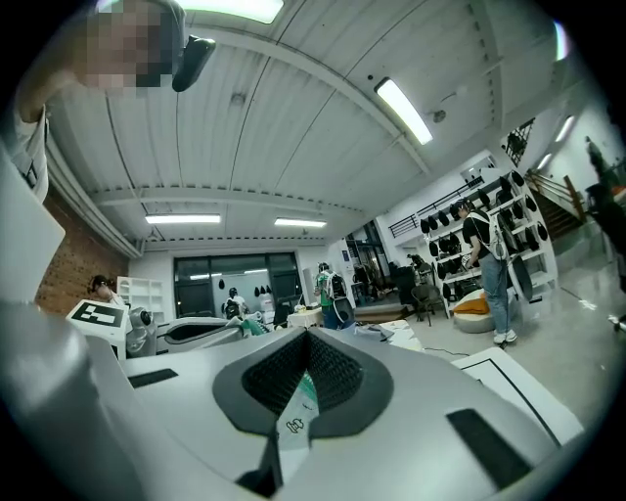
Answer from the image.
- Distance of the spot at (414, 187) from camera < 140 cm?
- no
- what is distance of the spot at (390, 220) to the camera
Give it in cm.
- approx. 589.1 cm
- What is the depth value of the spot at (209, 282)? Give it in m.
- approx. 3.264 m
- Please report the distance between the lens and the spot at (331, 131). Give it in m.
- approx. 1.487 m
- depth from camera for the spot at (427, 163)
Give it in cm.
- approx. 215.7 cm
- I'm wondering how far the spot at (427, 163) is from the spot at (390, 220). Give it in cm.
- approx. 394.5 cm
